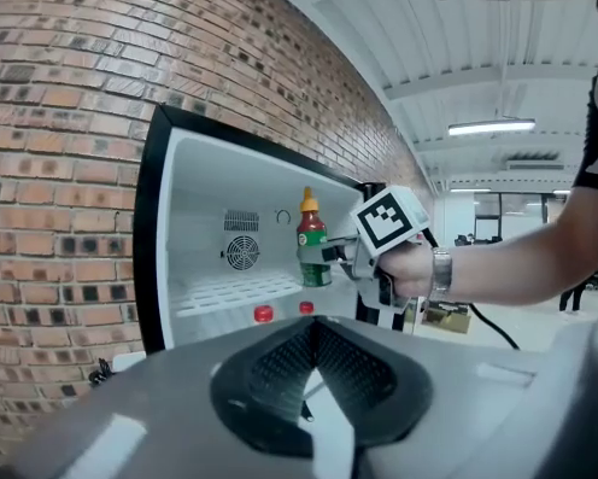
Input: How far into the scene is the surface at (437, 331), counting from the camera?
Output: approximately 162.5 cm
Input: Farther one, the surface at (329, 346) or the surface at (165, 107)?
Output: the surface at (165, 107)
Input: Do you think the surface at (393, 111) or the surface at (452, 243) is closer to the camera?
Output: the surface at (393, 111)
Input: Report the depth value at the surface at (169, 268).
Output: approximately 31.5 cm
